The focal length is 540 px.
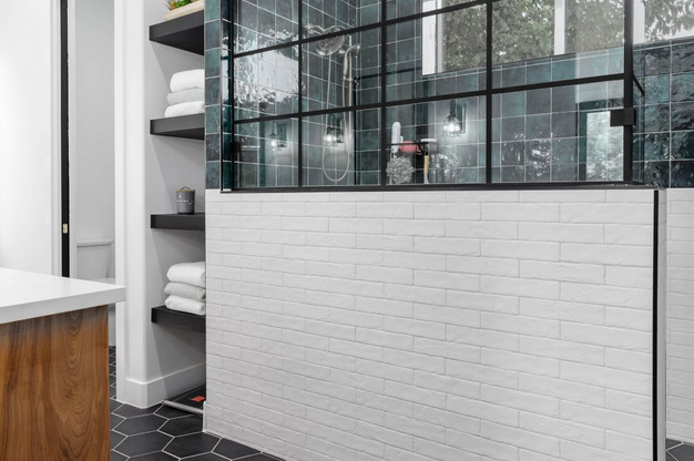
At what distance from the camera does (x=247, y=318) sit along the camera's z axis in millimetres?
2370

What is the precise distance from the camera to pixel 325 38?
2300 millimetres

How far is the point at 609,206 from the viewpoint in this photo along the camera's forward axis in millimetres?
1482

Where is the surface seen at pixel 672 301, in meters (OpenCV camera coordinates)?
(1.42, 0.31, 2.35)

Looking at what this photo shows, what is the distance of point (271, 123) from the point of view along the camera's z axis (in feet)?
7.81

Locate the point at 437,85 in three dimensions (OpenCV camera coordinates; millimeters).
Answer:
(391, -627, 2284)

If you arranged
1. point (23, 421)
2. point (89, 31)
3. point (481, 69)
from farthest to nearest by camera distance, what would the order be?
point (89, 31)
point (481, 69)
point (23, 421)

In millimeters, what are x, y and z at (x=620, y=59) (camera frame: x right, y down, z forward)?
(809, -509, 1550)

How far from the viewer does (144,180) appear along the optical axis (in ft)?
9.07

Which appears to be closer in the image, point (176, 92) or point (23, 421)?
point (23, 421)

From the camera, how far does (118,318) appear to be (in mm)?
2946

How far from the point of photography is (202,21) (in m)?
2.52

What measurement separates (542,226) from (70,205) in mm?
2994

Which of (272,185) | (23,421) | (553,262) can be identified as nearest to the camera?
(23,421)

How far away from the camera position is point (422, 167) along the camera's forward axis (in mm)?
2545

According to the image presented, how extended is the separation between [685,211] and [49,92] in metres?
3.55

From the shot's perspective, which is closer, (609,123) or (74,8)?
(609,123)

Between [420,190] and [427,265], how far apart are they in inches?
10.3

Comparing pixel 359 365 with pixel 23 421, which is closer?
pixel 23 421

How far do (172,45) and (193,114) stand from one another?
55cm

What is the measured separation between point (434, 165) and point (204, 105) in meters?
1.12

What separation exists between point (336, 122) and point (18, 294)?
152 centimetres

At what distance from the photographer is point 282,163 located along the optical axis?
2.37 metres
